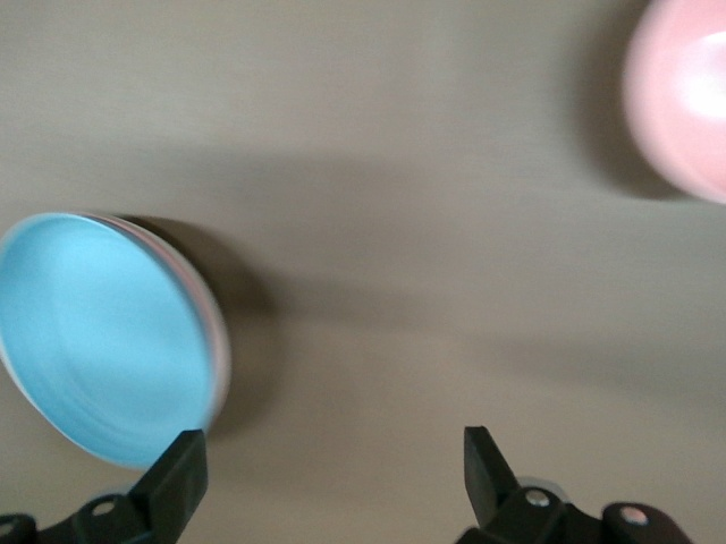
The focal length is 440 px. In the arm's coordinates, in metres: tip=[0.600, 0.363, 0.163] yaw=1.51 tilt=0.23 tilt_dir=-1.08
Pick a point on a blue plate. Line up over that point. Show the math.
Blue plate: at (102, 340)
Spot straight below the gripper: (392, 302)
Offset right in the image: about -0.243 m
Offset up in the image: about -0.041 m
Image right, in the arm's axes = (cos(yaw), sin(yaw)) = (cos(1.51), sin(1.51)) = (0.061, 0.998)
Image up, in the arm's axes = (-sin(yaw), cos(yaw)) = (-0.998, 0.061)
Move = offset right * image right + offset up * image up = -0.243 * (0.061, 0.998) + (-0.041) * (-0.998, 0.061) = (0.026, -0.245) m
New position = tip + move = (0.600, 0.363) + (0.026, -0.245) = (0.626, 0.118) m
Length of the move = sqrt(0.026^2 + (-0.245)^2) = 0.246 m
Lined up before moving (within 0.02 m)? 0.246 >= 0.02, so no
